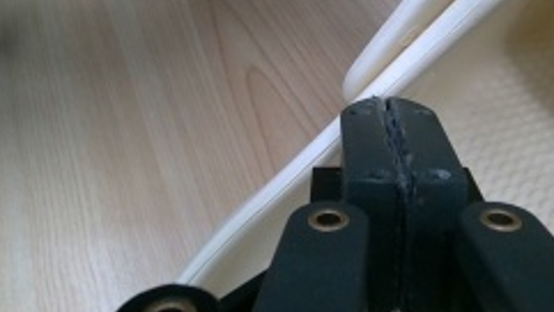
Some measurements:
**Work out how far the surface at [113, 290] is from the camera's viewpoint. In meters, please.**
~0.177 meters

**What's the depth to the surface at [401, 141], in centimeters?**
~8.9 centimeters

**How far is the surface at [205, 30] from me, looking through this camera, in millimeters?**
~212 millimeters

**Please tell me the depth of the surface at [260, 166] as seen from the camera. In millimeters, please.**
~177 millimeters

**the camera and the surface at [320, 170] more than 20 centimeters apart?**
no

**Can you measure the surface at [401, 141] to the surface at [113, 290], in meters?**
~0.125 meters

